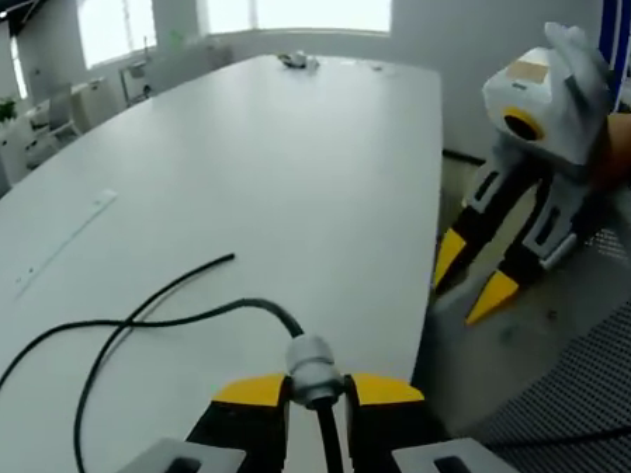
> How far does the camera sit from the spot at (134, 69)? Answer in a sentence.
Its depth is about 83.5 in.
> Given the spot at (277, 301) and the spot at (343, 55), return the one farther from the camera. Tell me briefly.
The spot at (343, 55), I'd say.
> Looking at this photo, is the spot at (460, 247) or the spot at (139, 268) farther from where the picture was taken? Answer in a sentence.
I think the spot at (139, 268).
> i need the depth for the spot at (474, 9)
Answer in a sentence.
I'd say 52.8 in.
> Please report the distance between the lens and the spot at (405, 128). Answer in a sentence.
It's about 27.6 in away.
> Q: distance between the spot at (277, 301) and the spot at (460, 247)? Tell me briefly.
Roughly 8.0 in in a straight line.
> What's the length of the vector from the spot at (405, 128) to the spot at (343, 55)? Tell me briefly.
Straight line: 62.4 in.
